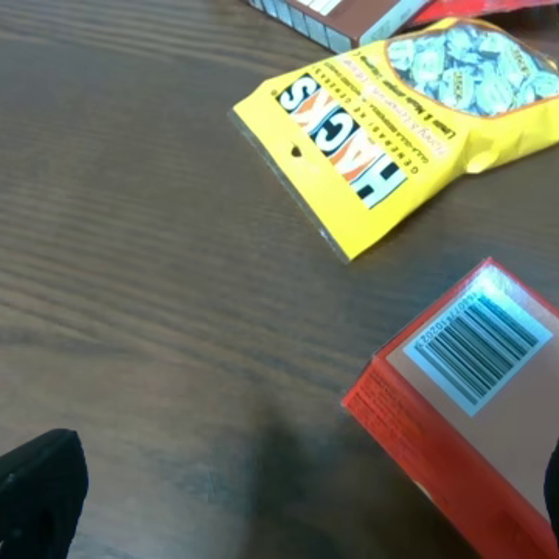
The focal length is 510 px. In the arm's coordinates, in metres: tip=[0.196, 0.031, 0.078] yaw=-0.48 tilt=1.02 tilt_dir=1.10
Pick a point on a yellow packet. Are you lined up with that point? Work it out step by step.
Yellow packet: at (437, 103)
Where the gripper would land if lowered straight down: (311, 520)
Error right in the image ≈ 0.059 m
Error up in the image ≈ 0.179 m
Image right, in the arm's axes = (cos(yaw), sin(yaw)) = (cos(-0.48), sin(-0.48)) = (0.887, -0.462)
Image up, in the arm's axes = (-sin(yaw), cos(yaw)) = (0.462, 0.887)
Move = error right × image right + error up × image up = 0.059 × (0.887, -0.462) + 0.179 × (0.462, 0.887) = (0.135, 0.132) m
New position = tip + move = (0.196, 0.031) + (0.135, 0.132) = (0.331, 0.163) m
Length of the move = √(0.135² + 0.132²) = 0.189 m
Lined up (within 0.02 m)? 0.189 ≥ 0.02, so no
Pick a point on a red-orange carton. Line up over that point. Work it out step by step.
Red-orange carton: at (491, 378)
Where the gripper would land if lowered straight down: (311, 520)
Error right in the image ≈ 0.055 m
Error up in the image ≈ 0.034 m
Image right, in the arm's axes = (cos(yaw), sin(yaw)) = (cos(-0.48), sin(-0.48)) = (0.887, -0.462)
Image up, in the arm's axes = (-sin(yaw), cos(yaw)) = (0.462, 0.887)
Move = error right × image right + error up × image up = 0.055 × (0.887, -0.462) + 0.034 × (0.462, 0.887) = (0.064, 0.005) m
New position = tip + move = (0.196, 0.031) + (0.064, 0.005) = (0.260, 0.036) m
Length of the move = √(0.064² + 0.005²) = 0.064 m
Lined up already (within 0.02 m)? 0.064 ≥ 0.02, so no
